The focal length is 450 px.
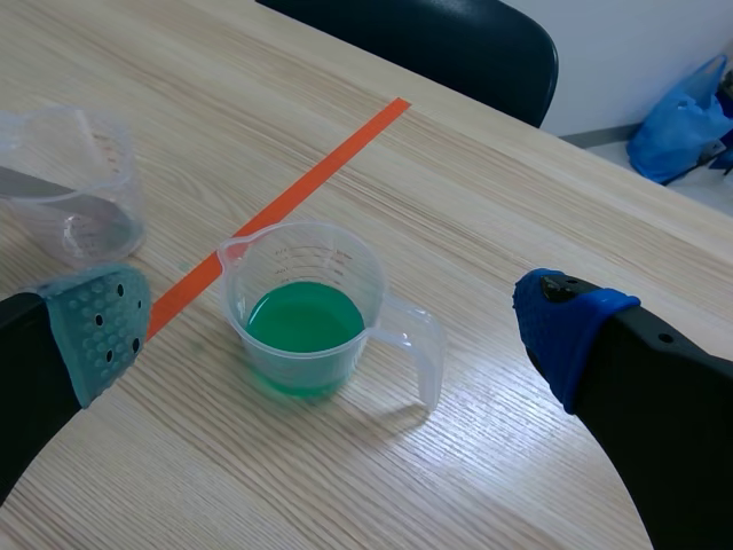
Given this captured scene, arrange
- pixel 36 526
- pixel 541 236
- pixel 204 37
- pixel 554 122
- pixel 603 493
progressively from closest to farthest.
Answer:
pixel 36 526 < pixel 603 493 < pixel 541 236 < pixel 204 37 < pixel 554 122

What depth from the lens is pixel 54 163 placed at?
0.33 m

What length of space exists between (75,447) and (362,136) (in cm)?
35.9

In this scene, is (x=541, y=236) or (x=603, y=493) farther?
(x=541, y=236)

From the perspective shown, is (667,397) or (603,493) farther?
(603,493)

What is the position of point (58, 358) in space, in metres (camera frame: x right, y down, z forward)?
(-0.059, 0.016, 0.083)

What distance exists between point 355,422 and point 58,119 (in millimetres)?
291

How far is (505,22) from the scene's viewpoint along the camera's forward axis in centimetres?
52.9

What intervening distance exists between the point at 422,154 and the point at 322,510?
0.34m

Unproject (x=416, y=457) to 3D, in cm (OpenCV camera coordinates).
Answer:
(2.7, 11.7, 28.3)

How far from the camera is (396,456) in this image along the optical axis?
28.2 centimetres

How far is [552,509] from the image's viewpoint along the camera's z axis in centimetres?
27.4

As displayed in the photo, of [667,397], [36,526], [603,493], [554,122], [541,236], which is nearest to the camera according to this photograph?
[667,397]

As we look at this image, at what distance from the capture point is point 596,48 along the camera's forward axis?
1313 millimetres

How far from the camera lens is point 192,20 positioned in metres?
0.56

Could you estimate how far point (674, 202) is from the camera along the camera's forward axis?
466mm

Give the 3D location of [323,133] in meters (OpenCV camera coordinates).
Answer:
(-0.052, -0.143, 0.460)

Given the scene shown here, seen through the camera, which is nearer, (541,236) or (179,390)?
(179,390)

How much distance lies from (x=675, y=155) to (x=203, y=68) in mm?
1747

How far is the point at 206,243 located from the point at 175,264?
0.096 feet

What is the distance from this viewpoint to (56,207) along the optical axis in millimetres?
268

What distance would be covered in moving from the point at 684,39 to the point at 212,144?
1646mm

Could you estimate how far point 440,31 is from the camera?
1.824 ft
